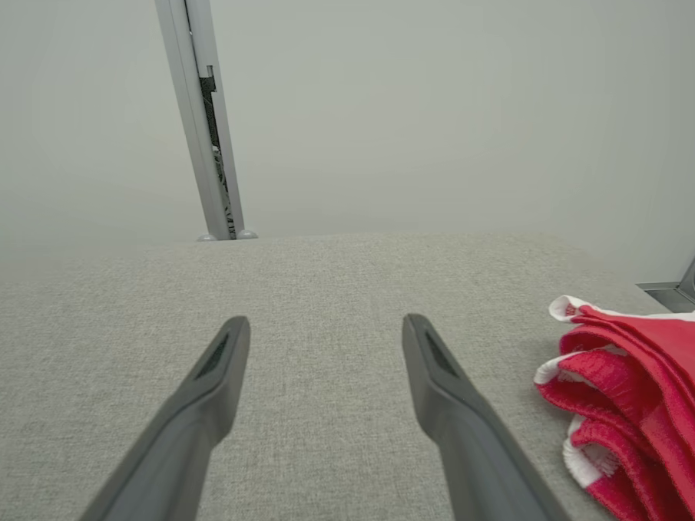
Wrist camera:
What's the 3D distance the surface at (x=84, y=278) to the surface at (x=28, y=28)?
Roughly 42.6 centimetres.
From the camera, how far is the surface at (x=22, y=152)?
It's about 55.5 centimetres away.
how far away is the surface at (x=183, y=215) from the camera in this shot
64.6 centimetres or so.
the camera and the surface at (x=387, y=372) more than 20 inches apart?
no
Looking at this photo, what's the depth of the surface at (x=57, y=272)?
Roughly 31.6 centimetres from the viewpoint.
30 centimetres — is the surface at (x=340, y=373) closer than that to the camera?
yes
